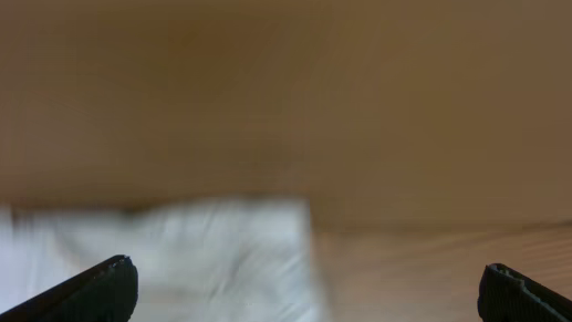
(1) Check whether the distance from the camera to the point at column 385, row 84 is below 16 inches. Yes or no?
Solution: Yes.
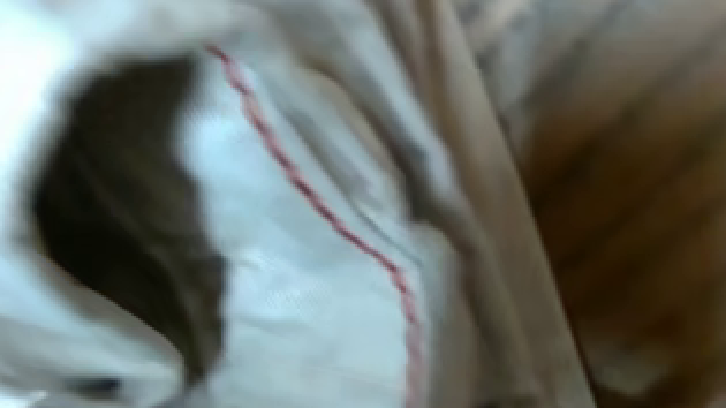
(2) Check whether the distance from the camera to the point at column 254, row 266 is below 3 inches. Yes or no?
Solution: No.
